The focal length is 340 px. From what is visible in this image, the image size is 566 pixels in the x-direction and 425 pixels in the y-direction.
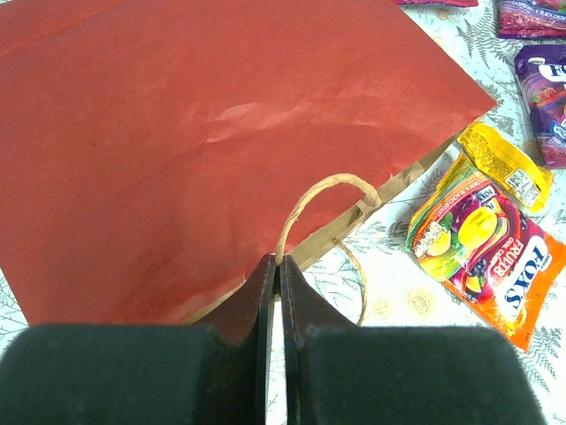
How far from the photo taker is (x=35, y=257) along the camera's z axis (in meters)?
0.173

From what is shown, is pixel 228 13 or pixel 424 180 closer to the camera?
pixel 228 13

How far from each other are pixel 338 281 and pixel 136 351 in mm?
323

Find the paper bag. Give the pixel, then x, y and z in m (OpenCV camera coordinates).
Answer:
[177, 150], at (-0.063, -0.039, 0.201)

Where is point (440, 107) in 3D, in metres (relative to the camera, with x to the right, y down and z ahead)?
(0.106, -0.075, 0.233)

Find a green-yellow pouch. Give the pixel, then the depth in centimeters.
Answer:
(451, 235), 35.0 centimeters

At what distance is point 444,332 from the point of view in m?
0.034

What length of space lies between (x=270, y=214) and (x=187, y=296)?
62mm

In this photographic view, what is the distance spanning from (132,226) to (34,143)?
77 mm

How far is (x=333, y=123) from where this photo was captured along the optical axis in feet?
0.720

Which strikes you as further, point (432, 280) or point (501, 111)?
point (501, 111)

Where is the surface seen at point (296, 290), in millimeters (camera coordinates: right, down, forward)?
(3, 21, 100)

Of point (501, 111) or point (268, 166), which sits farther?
point (501, 111)

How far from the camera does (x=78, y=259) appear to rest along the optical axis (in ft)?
0.573

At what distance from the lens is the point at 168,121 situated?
20.6 centimetres

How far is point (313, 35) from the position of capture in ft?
0.779

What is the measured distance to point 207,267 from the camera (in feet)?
0.595

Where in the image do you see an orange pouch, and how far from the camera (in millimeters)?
[508, 288], 349 millimeters

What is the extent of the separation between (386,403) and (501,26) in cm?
57.3

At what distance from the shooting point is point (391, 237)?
36.5 centimetres
